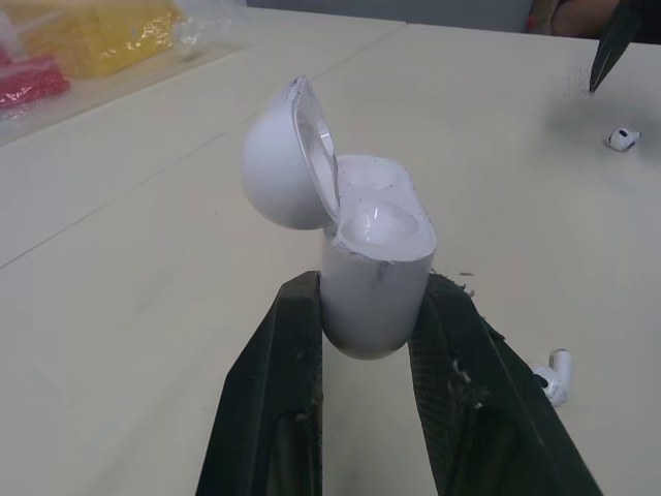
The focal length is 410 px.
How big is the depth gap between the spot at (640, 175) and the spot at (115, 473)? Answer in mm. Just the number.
136
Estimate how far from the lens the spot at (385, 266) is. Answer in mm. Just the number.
67
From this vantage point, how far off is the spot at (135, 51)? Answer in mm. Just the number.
465
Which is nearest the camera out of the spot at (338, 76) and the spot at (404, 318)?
spot at (404, 318)
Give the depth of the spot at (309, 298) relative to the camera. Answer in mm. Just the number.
77
